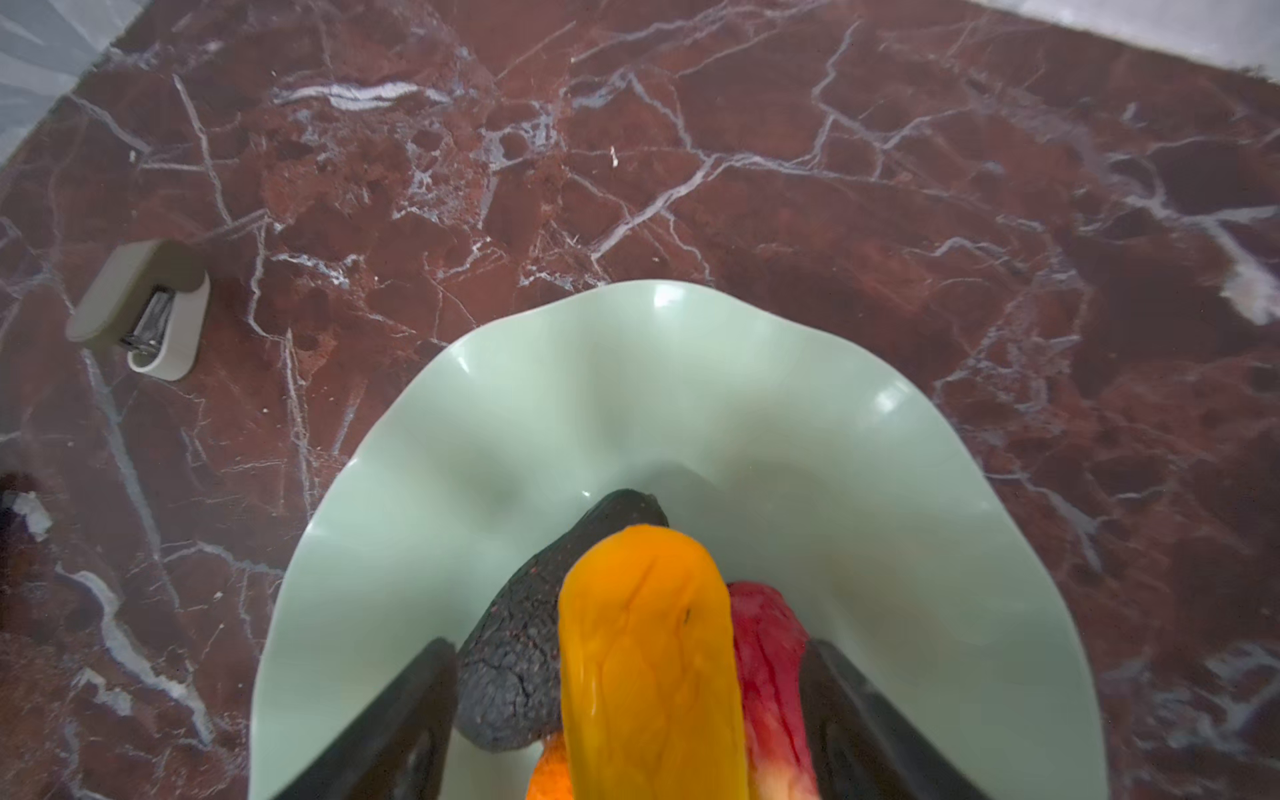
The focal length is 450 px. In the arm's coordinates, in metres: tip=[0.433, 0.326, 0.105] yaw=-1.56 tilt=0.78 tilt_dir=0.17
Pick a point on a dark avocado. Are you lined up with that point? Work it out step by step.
Dark avocado: at (519, 665)
Going straight down, the gripper lands at: (626, 648)
Offset right in the picture ≈ -0.039 m
Offset up in the picture ≈ -0.011 m
Picture right, in the arm's axes = (cos(yaw), sin(yaw)) = (cos(-1.56), sin(-1.56)) = (0.011, -1.000)
Picture up, in the arm's axes = (-sin(yaw), cos(yaw)) = (1.000, 0.011)
Move = offset right × picture right + offset up × picture up = -0.039 × (0.011, -1.000) + (-0.011) × (1.000, 0.011) = (-0.011, 0.039) m
Target = tip + move = (0.433, 0.326) + (-0.011, 0.039) = (0.422, 0.365) m
Length of the move = √((-0.011)² + 0.039²) = 0.041 m
Lined up (within 0.02 m)? 0.041 ≥ 0.02, so no
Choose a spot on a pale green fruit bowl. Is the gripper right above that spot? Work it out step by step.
Pale green fruit bowl: at (624, 387)
Going straight down, the gripper lands at: (626, 648)
Offset right in the picture ≈ -0.005 m
Offset up in the picture ≈ 0.074 m
Picture right, in the arm's axes = (cos(yaw), sin(yaw)) = (cos(-1.56), sin(-1.56)) = (0.011, -1.000)
Picture up, in the arm's axes = (-sin(yaw), cos(yaw)) = (1.000, 0.011)
Move = offset right × picture right + offset up × picture up = -0.005 × (0.011, -1.000) + 0.074 × (1.000, 0.011) = (0.074, 0.006) m
Target = tip + move = (0.433, 0.326) + (0.074, 0.006) = (0.507, 0.332) m
Length of the move = √(0.074² + 0.006²) = 0.074 m
Lined up (within 0.02 m)? 0.074 ≥ 0.02, so no
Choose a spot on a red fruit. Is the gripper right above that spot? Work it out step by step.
Red fruit: at (765, 665)
Going straight down, the gripper lands at: (626, 648)
Offset right in the picture ≈ 0.037 m
Offset up in the picture ≈ -0.012 m
Picture right, in the arm's axes = (cos(yaw), sin(yaw)) = (cos(-1.56), sin(-1.56)) = (0.011, -1.000)
Picture up, in the arm's axes = (-sin(yaw), cos(yaw)) = (1.000, 0.011)
Move = offset right × picture right + offset up × picture up = 0.037 × (0.011, -1.000) + (-0.012) × (1.000, 0.011) = (-0.012, -0.037) m
Target = tip + move = (0.433, 0.326) + (-0.012, -0.037) = (0.421, 0.289) m
Length of the move = √((-0.012)² + (-0.037)²) = 0.039 m
Lined up (within 0.02 m)? 0.039 ≥ 0.02, so no
